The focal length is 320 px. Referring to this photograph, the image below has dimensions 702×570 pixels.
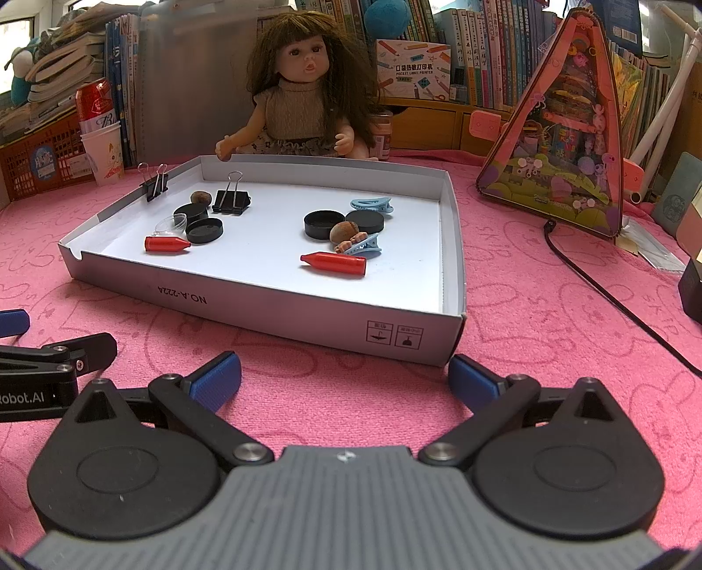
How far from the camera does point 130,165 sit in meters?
0.462

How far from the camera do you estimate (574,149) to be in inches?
10.76

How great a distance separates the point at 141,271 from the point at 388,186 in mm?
254

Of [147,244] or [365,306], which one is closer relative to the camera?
[365,306]

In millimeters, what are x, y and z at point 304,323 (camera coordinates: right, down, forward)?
(-21, 22, 158)

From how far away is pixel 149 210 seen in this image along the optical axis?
0.297m

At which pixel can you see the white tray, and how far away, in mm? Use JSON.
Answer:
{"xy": [271, 302], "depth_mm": 153}

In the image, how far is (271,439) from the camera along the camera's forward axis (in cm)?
12.7

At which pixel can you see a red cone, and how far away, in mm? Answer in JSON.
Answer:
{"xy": [334, 264], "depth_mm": 219}

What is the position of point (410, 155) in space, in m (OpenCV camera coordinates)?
(0.099, -0.192, 0.476)

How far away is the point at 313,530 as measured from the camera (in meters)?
0.037

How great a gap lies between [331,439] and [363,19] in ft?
1.801

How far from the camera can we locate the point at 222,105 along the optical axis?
1.451 feet

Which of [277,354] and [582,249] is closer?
[277,354]

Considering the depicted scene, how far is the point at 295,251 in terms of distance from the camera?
0.809 ft

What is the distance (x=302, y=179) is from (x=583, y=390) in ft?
1.098

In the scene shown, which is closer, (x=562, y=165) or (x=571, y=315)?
(x=571, y=315)

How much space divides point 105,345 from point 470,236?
0.283m

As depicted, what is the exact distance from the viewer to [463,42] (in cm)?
39.7
